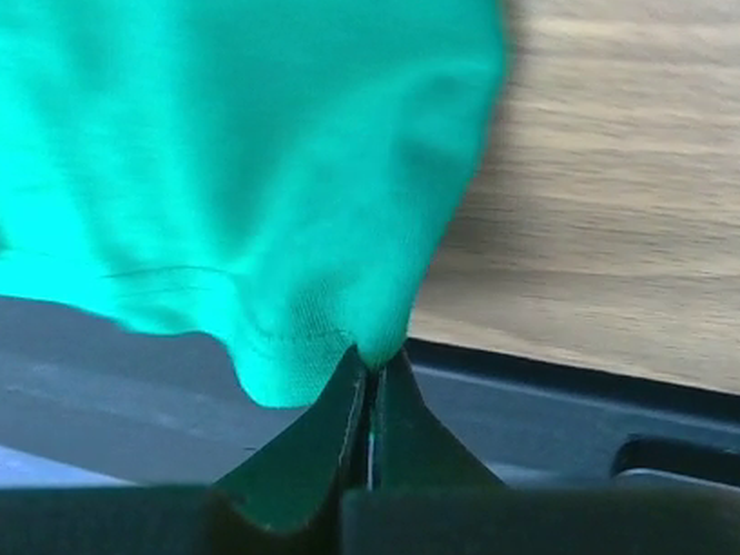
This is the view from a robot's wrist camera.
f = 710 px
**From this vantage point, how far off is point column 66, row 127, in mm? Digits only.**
155

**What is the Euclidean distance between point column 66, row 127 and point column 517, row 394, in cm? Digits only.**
12.3

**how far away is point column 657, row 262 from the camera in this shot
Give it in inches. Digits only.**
5.3

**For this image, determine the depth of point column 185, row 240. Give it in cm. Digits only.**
16.7

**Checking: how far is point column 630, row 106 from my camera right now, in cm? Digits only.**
11.3

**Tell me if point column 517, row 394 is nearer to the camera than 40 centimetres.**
yep

